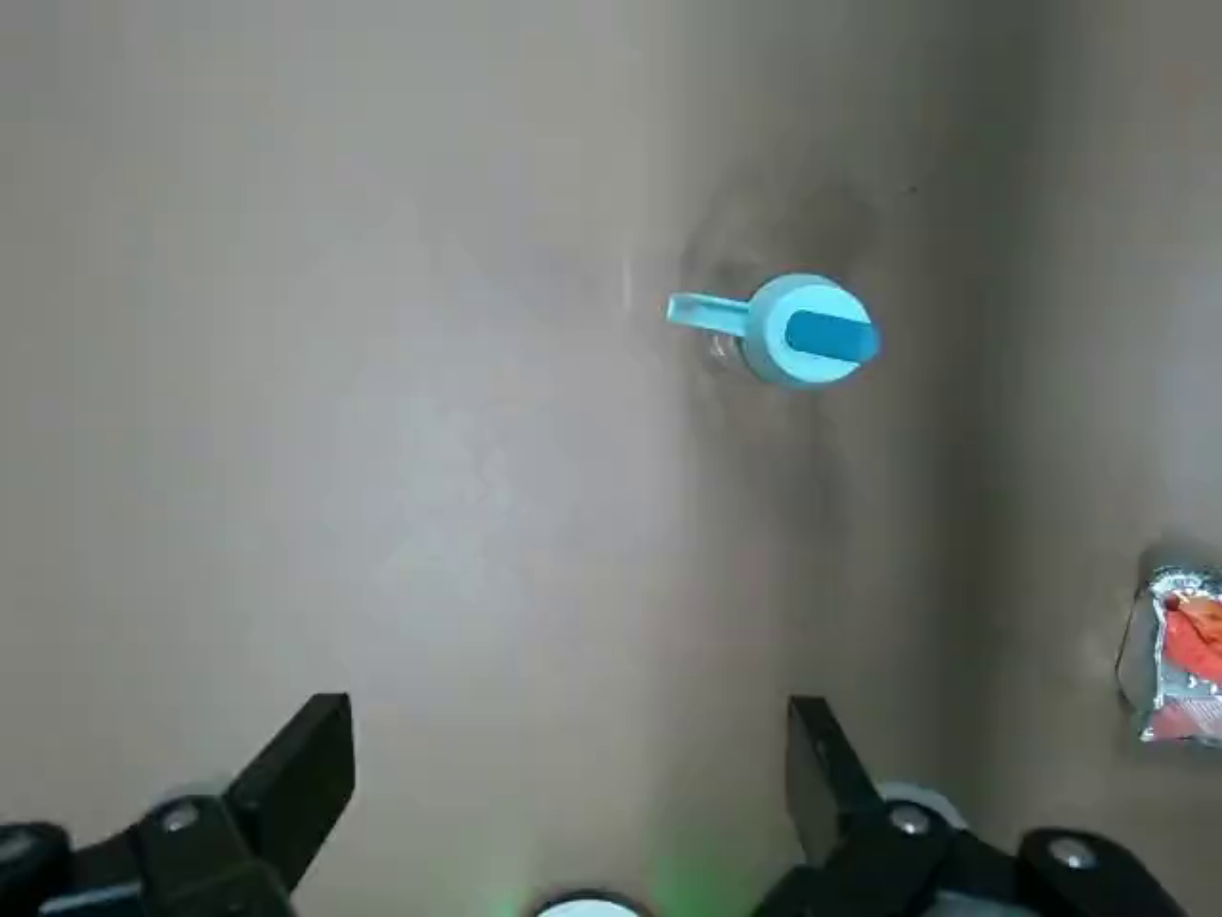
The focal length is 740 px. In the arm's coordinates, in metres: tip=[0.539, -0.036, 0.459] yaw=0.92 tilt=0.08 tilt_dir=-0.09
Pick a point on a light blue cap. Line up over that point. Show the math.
Light blue cap: at (802, 331)
Going straight down, the gripper lands at: (590, 424)
Error right in the image ≈ 0.117 m
Error up in the image ≈ 0.076 m
Image right, in the arm's axes = (cos(yaw), sin(yaw)) = (cos(0.92), sin(0.92)) = (0.606, 0.796)
Image up, in the arm's axes = (-sin(yaw), cos(yaw)) = (-0.796, 0.606)
Move = error right × image right + error up × image up = 0.117 × (0.606, 0.796) + 0.076 × (-0.796, 0.606) = (0.010, 0.139) m
Target = tip + move = (0.539, -0.036) + (0.010, 0.139) = (0.549, 0.103) m
Length of the move = √(0.010² + 0.139²) = 0.139 m
Lined up before moving (within 0.02 m)? 0.139 ≥ 0.02, so no
